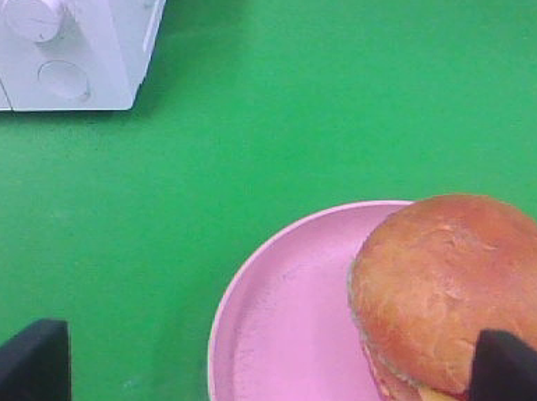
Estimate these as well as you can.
L/R offset from the jaws to the burger (cm; count right as positive): 8.5
remaining TCP advance to the pink plate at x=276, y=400 (cm): 20.4
forward distance from the fingertips along the gripper's pointing direction to the burger (cm): 16.1
Image up/down needed from the gripper axis for the pink plate: down
